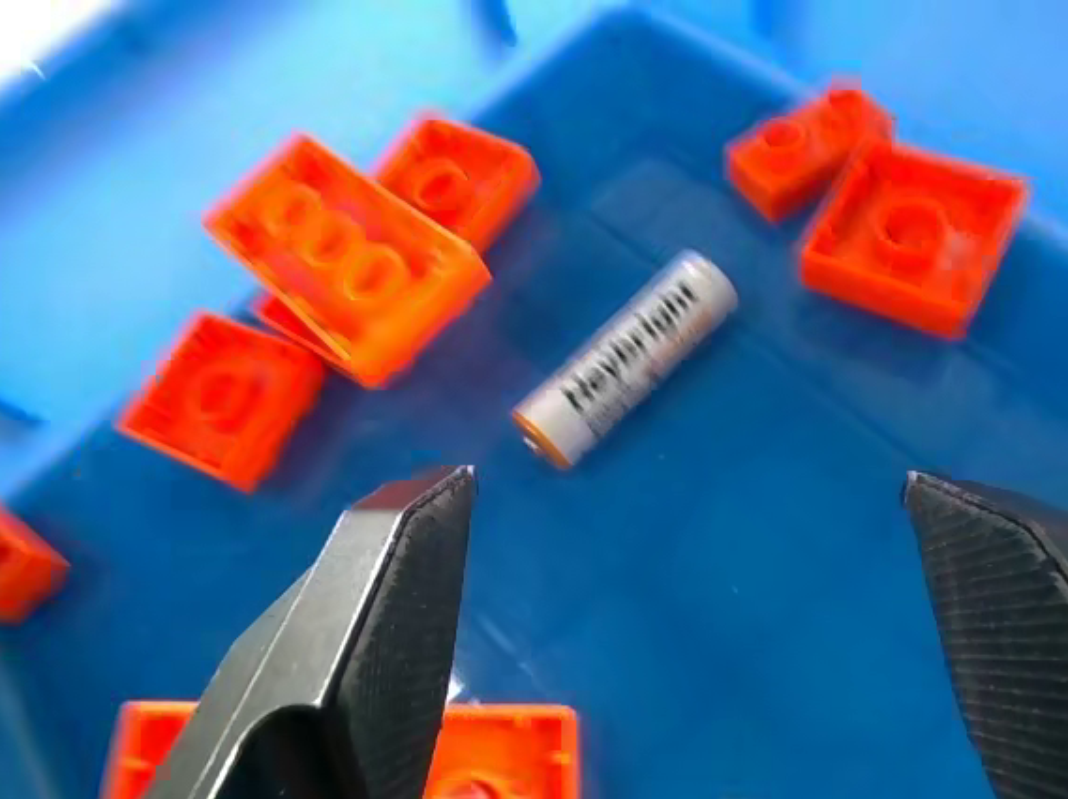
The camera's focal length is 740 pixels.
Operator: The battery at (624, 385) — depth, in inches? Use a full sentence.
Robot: The range from the camera to the battery at (624, 385) is 5.6 inches.
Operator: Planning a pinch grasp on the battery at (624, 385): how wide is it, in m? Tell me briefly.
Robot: The battery at (624, 385) is approximately 0.016 metres in width.
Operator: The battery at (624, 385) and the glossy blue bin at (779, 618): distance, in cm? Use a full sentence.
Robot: The segment joining the battery at (624, 385) and the glossy blue bin at (779, 618) has a length of 5.1 centimetres.
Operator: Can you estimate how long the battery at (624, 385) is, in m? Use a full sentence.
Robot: The real-world length of the battery at (624, 385) comes to approximately 0.050 metres.
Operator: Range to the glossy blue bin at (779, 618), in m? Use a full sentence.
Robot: The glossy blue bin at (779, 618) lies at roughly 0.124 metres from the camera.
